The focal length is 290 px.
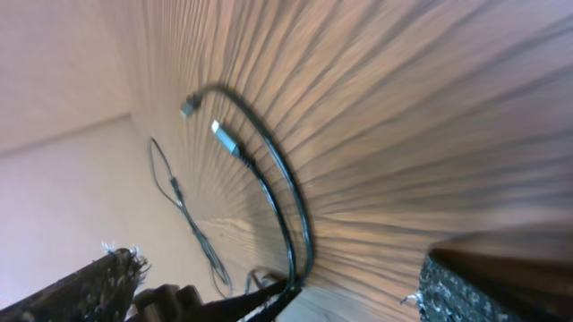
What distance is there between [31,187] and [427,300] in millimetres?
1042

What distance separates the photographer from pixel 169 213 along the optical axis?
2.977 feet

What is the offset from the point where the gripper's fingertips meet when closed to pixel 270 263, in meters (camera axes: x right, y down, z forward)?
(-0.011, 0.054, 0.154)

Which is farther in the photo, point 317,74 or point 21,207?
point 21,207

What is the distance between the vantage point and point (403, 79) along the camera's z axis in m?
0.076

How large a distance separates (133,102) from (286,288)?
52.4 cm

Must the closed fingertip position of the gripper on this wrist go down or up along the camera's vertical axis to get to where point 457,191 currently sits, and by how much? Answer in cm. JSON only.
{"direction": "up", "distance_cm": 2.6}

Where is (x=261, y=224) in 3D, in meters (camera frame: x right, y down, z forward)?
(-0.017, 0.050, 0.225)

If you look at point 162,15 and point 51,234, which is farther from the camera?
point 51,234

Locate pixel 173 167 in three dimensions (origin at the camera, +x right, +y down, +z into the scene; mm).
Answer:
(-186, 14, 487)

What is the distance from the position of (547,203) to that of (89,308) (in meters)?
0.106

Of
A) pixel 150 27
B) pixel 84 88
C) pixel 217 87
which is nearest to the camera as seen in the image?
pixel 217 87

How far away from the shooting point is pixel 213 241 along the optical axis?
1.526 feet

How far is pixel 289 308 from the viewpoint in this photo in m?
0.258

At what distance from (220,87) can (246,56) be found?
4.7 centimetres

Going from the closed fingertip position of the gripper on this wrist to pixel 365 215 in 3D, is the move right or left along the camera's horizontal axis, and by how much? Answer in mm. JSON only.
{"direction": "right", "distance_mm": 32}

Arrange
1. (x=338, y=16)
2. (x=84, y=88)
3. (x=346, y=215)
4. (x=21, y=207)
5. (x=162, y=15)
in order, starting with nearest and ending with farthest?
(x=338, y=16) < (x=346, y=215) < (x=162, y=15) < (x=84, y=88) < (x=21, y=207)

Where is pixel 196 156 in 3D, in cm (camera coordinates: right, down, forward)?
(-9.4, -0.4, 31.1)

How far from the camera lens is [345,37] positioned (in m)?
0.086

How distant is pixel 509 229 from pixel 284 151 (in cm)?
9.7

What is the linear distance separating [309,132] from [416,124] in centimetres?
5.0

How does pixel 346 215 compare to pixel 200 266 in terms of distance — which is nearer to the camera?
pixel 346 215

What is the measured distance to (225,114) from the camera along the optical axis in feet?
0.629

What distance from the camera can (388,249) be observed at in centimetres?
11.1

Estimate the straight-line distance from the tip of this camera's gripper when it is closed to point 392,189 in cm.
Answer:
4.4

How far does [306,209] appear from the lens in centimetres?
15.3

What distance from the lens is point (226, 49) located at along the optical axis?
0.153 metres
